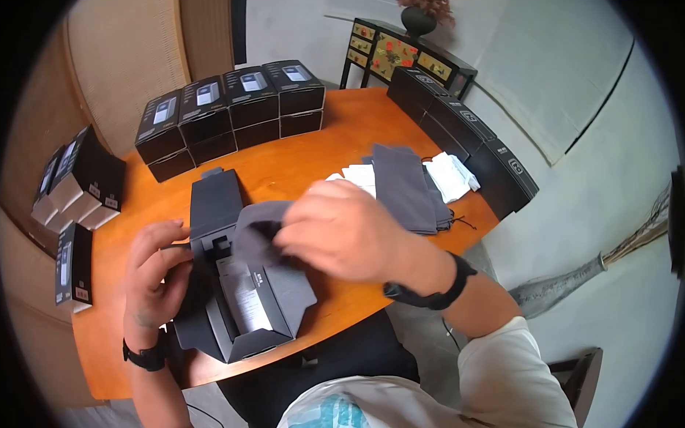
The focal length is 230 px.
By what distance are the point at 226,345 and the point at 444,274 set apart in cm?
27.4

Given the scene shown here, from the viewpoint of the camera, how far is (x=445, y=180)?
19.01 inches

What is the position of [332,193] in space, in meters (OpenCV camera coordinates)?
(-0.009, -0.018, 0.199)

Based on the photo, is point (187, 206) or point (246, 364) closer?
point (246, 364)

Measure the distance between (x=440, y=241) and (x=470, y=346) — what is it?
8.88 inches

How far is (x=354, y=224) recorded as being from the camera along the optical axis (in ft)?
0.58

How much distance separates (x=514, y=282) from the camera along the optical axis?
0.96m

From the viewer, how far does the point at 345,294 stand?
347 mm

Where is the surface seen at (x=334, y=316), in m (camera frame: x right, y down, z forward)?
(-0.012, 0.154, 0.317)

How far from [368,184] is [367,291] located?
206 millimetres

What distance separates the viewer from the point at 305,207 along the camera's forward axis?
19.4cm

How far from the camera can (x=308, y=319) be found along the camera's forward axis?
12.20 inches

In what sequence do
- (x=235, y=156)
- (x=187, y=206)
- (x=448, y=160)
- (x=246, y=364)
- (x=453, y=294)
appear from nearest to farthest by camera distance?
(x=453, y=294) < (x=246, y=364) < (x=187, y=206) < (x=235, y=156) < (x=448, y=160)

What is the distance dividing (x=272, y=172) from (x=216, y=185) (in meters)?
0.12

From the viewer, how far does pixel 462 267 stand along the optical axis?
0.23 meters

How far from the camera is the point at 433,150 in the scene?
55.0cm

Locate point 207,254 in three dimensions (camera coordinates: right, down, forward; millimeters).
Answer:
(-196, 56, 282)

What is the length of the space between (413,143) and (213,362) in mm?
640

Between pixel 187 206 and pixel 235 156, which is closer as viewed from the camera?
pixel 187 206

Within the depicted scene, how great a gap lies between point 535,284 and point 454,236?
0.68 meters

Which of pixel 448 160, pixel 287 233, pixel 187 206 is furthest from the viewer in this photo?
pixel 448 160

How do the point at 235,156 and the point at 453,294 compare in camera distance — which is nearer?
the point at 453,294

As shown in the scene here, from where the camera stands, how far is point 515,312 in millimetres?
232
